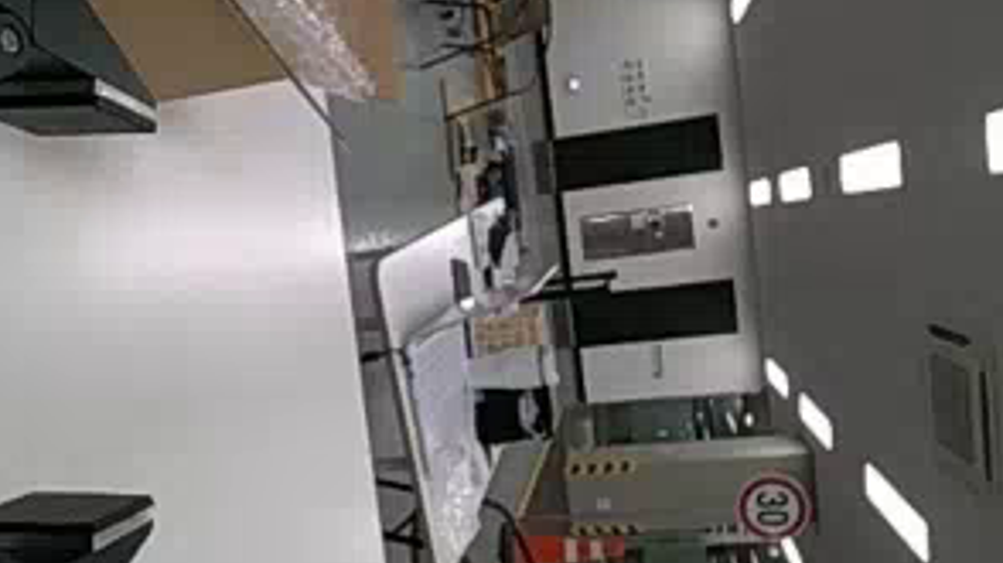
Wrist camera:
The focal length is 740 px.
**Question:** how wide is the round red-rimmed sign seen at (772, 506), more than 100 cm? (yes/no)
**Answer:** no

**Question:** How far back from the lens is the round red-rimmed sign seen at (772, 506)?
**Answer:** 187.6 in from the camera.

